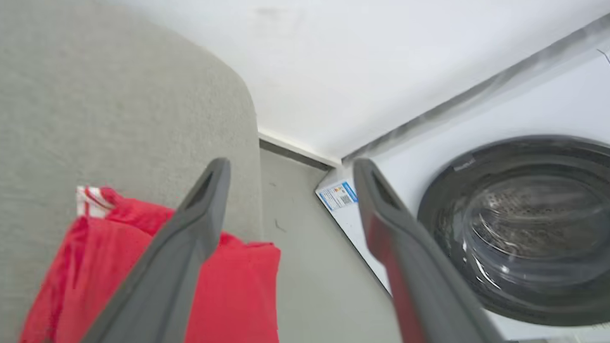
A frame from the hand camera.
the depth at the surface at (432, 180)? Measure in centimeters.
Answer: about 71.5 cm
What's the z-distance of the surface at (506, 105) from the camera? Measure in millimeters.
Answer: about 599 mm
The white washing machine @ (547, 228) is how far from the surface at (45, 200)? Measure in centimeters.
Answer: about 86.7 cm
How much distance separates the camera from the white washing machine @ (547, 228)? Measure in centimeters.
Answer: about 69.5 cm
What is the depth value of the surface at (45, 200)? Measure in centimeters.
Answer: about 20.6 cm
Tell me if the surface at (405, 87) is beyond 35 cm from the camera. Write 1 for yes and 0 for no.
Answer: 1
